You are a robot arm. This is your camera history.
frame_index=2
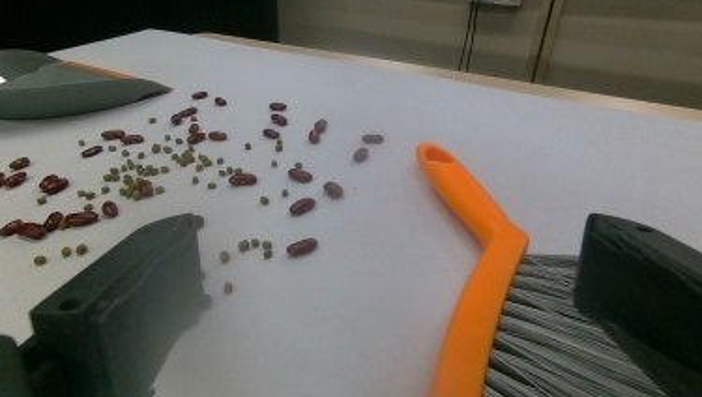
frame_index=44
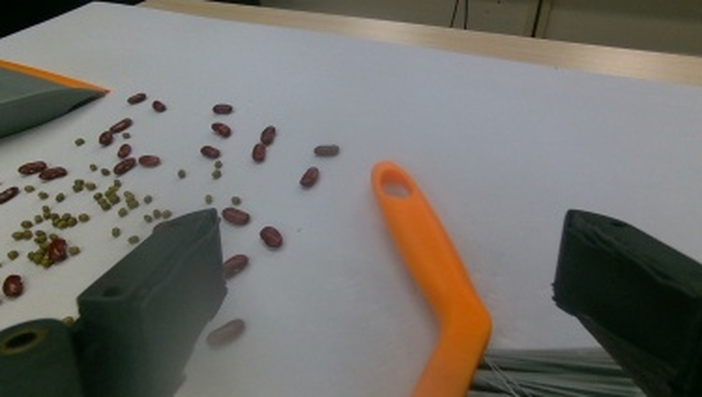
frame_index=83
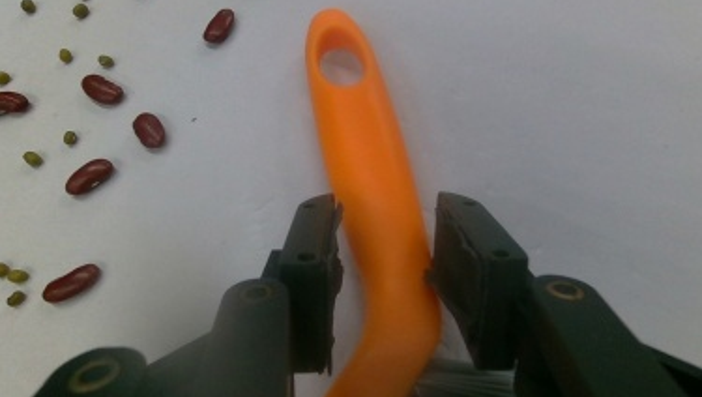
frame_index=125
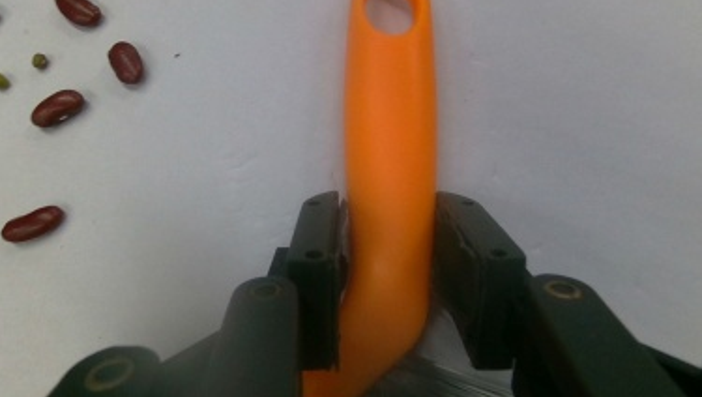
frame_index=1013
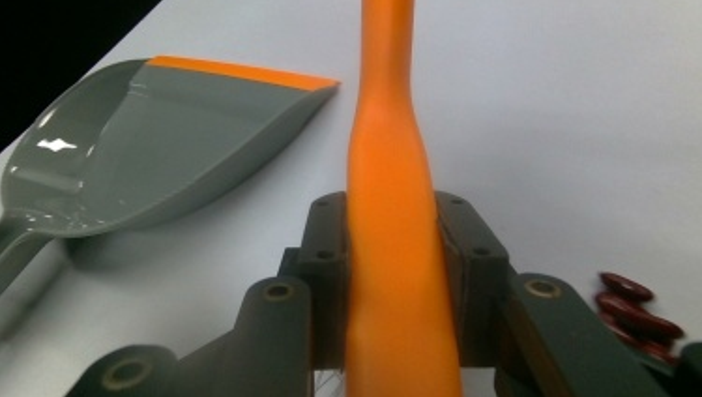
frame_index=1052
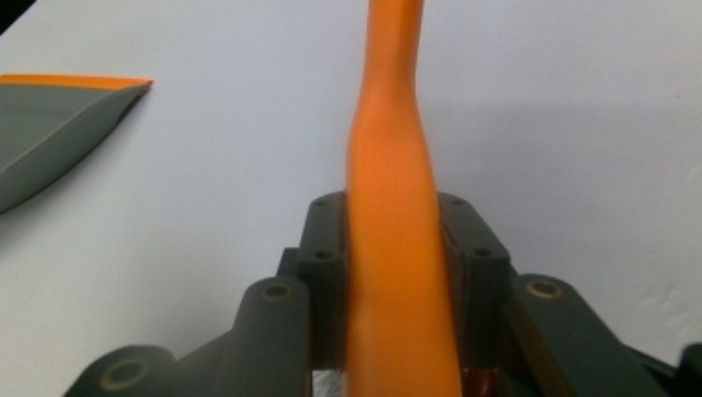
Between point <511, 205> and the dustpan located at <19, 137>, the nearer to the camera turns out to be point <511, 205>.
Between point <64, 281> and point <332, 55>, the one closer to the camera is point <64, 281>.
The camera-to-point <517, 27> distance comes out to 204mm.
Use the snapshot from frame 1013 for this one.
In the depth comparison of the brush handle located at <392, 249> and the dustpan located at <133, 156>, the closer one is the brush handle.
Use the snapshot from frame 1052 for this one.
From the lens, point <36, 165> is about 226mm away.
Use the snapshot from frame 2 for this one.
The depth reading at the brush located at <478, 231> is 205mm.
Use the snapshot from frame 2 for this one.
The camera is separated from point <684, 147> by 296mm.
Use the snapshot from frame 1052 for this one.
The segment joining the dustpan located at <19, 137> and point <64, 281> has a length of 149mm.
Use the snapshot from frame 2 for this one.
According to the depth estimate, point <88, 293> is 63mm from the camera.
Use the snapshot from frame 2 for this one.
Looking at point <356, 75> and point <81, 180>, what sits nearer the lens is point <81, 180>.
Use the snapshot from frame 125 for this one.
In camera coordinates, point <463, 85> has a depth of 120mm.
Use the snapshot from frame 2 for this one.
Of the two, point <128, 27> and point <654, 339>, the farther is point <128, 27>.
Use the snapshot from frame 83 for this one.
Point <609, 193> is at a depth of 124mm.
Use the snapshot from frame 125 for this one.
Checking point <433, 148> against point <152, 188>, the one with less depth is point <433, 148>.
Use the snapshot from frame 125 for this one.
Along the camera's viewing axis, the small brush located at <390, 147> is 90mm out.
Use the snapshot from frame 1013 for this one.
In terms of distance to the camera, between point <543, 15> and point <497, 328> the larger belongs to point <543, 15>.
